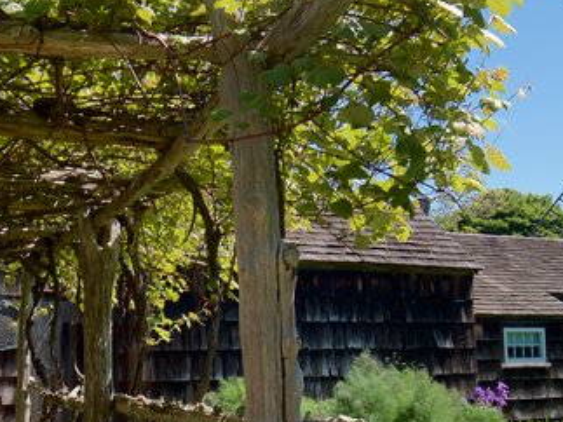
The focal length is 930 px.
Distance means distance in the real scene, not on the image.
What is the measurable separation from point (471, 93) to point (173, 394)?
8.98m

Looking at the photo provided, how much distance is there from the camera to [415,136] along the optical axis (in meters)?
2.82

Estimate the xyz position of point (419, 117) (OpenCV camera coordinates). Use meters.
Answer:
(0.47, -0.32, 3.29)

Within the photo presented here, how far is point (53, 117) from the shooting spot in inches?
149

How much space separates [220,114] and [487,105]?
0.96 m

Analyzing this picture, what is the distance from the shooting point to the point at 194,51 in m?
2.99

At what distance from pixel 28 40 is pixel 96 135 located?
1.00m

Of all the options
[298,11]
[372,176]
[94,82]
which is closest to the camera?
[298,11]

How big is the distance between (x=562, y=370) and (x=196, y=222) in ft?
37.3

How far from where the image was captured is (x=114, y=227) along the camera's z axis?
6009 millimetres

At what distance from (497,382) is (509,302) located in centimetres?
146

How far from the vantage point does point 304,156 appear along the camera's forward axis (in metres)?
3.99

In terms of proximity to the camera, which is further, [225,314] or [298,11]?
[225,314]

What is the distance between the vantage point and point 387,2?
2.78 metres

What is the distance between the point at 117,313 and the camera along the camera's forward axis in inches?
437

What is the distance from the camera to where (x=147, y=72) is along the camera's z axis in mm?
3735

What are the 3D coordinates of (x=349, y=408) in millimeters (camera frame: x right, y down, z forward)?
(769, 2270, 10619)

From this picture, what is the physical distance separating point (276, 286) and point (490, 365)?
13.2 metres

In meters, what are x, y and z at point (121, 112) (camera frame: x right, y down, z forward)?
(-0.68, -0.41, 3.91)

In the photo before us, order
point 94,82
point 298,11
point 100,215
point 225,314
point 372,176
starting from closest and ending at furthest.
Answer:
point 298,11 → point 372,176 → point 94,82 → point 100,215 → point 225,314

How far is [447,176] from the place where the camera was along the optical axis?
3.37 metres

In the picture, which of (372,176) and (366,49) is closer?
(366,49)

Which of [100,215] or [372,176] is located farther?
[100,215]
